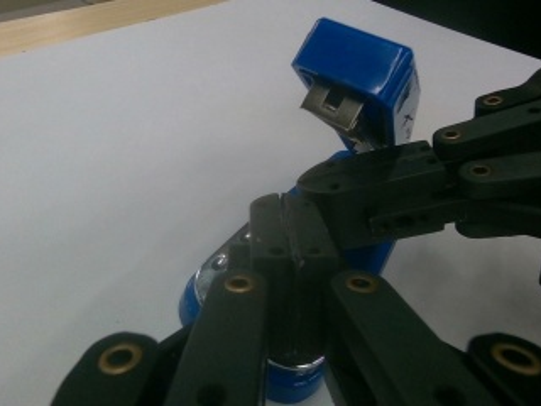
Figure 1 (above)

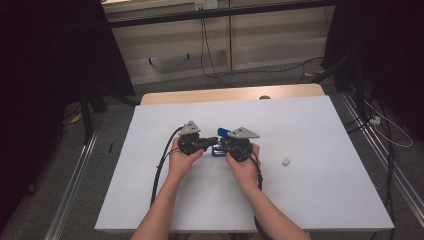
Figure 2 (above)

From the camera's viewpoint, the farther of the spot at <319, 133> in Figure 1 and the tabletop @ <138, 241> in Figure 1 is the spot at <319, 133> in Figure 1.
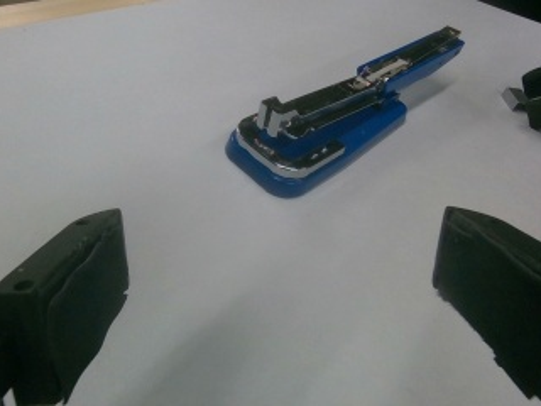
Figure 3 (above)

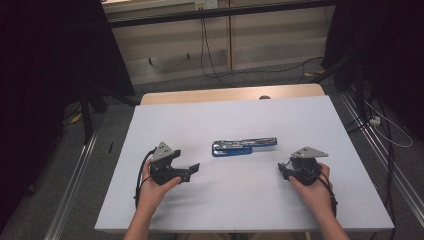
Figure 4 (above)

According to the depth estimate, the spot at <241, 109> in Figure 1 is 9.4 in from the camera.
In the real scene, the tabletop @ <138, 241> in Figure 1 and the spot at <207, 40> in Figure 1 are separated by 8.4 in, point to point.
